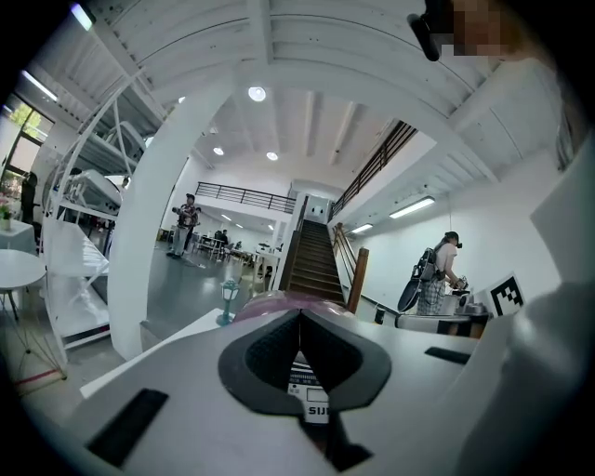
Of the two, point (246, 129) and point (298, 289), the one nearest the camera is point (298, 289).
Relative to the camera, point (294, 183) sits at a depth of 23.9 feet.
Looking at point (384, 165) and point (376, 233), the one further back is point (376, 233).
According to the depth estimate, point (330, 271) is 11.9 feet from the camera.
